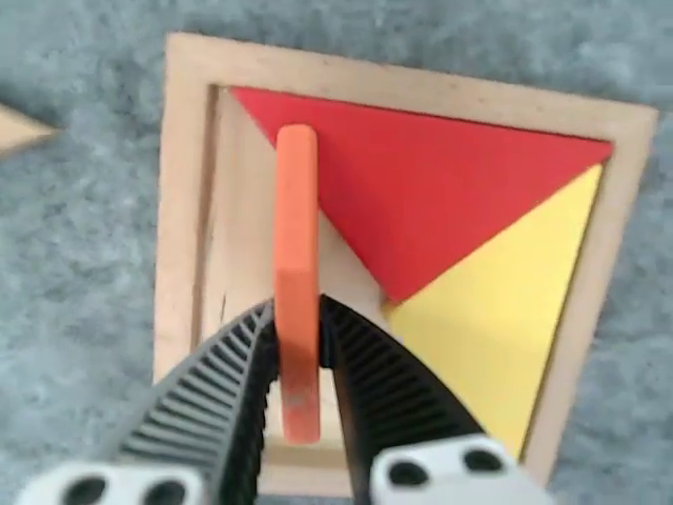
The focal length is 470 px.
which one is more distant the point at <395, 415> or the red triangle near <422, 178> Answer: the red triangle near <422, 178>
From the camera, how far is the point at <67, 200>, in centimeters? Answer: 12.4 cm
What's the 3D distance the red triangle near <422, 178> to the wooden tray near <180, 210>, in centimeters? Answer: 6.1 cm
The point at <395, 415> and the point at <67, 200>: distance, in centimeters? Answer: 9.9 cm
how far away is the point at <374, 181> from the point at <5, 51>
Give it in centimeters. Answer: 9.5 cm
Please give distance of the point at <451, 362> from the point at <457, 309>. Give it in centimeters. Answer: 1.6 cm
